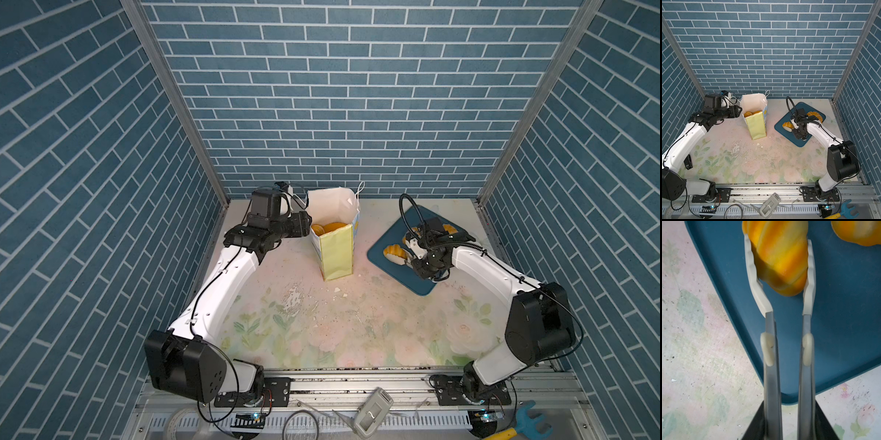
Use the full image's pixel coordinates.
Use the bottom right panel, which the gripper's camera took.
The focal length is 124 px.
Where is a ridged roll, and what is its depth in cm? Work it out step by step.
Location: (780, 259)
Edges: (754, 258), (806, 258)
Size in pixels = 806 - 754 = 52 px
True size: about 4.6 cm
Distance = focal length * true size / size in pixels = 124 * 4.6 / 52 = 11.0 cm
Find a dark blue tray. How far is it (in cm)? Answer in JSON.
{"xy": [846, 306], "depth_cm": 17.0}
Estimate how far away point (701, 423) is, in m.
0.19
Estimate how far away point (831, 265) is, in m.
0.16
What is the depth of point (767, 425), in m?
0.07
